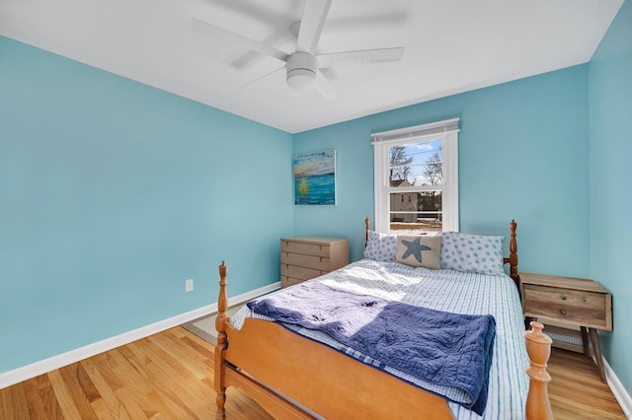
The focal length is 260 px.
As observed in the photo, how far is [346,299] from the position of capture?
1567mm

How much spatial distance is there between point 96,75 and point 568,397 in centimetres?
418

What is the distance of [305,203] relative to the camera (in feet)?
13.1

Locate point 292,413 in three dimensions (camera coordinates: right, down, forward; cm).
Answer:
(-11, 93, 118)

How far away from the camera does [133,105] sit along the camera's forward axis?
7.85 feet

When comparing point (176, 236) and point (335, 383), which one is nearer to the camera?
point (335, 383)

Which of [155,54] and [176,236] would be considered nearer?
[155,54]

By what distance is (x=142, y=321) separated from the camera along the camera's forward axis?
2.45 metres

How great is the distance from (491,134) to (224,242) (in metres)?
3.09

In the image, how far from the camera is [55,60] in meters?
1.99

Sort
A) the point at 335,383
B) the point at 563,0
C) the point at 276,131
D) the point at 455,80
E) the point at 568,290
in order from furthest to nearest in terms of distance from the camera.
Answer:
the point at 276,131, the point at 455,80, the point at 568,290, the point at 563,0, the point at 335,383

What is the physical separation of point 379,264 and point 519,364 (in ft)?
4.95

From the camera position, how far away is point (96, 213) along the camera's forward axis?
2182mm

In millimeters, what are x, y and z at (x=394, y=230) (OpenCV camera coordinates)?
(979, 252, 3238)

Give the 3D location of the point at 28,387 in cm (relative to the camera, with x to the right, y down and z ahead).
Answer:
(-196, 121, 176)

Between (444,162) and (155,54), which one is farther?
(444,162)

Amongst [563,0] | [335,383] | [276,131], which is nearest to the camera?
[335,383]

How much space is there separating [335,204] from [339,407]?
276 cm

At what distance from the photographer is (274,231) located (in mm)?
3777

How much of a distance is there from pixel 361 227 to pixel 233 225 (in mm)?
1640

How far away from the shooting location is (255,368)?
1.36 metres

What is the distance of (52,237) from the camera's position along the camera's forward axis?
198 centimetres

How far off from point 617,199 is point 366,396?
2.03 meters
